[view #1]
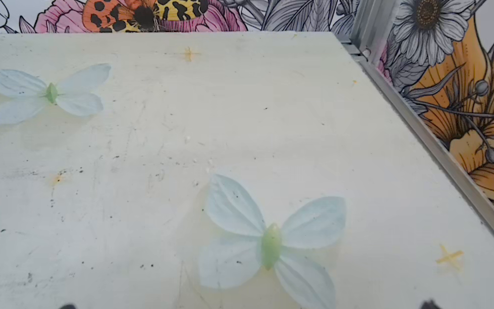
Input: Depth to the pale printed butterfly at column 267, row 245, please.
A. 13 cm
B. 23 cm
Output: B
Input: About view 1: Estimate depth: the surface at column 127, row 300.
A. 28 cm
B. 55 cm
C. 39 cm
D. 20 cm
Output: D
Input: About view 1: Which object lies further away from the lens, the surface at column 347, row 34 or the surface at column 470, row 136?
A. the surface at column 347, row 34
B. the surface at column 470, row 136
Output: A
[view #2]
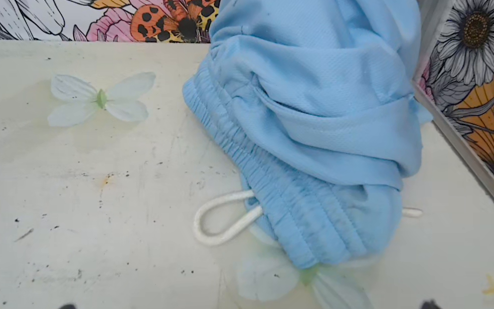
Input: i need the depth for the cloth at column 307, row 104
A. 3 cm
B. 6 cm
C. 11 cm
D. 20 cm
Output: D
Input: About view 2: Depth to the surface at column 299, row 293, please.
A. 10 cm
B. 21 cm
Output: B
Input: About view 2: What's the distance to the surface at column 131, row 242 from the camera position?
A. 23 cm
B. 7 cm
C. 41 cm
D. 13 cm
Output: A
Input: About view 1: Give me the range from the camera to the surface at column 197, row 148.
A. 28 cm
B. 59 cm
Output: A
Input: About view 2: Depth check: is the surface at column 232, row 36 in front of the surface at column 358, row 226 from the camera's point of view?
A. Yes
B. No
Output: B
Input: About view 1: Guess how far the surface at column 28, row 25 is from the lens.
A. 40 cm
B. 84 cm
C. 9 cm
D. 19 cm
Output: A
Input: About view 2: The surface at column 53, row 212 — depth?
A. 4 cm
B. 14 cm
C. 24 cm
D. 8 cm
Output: C
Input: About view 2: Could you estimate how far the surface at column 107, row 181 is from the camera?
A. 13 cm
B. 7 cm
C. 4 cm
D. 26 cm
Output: D
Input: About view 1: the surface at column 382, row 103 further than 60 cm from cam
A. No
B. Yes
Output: A
